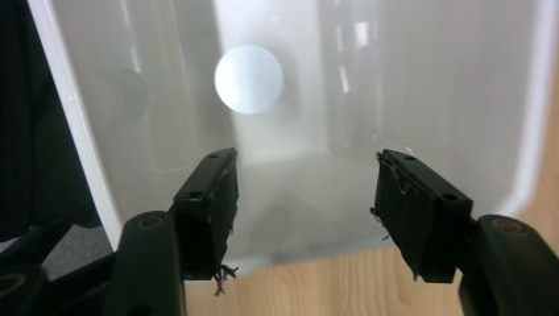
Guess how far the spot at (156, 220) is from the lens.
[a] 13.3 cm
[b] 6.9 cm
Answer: b
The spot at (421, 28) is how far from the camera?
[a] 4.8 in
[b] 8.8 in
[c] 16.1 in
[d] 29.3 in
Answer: b
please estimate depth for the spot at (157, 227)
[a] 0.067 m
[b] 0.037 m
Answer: a
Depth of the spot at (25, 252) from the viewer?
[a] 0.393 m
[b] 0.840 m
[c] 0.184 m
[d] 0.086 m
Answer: a
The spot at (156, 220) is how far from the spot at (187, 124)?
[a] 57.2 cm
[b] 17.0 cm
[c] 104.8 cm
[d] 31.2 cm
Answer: b
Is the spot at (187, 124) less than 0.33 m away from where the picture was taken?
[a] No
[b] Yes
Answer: b
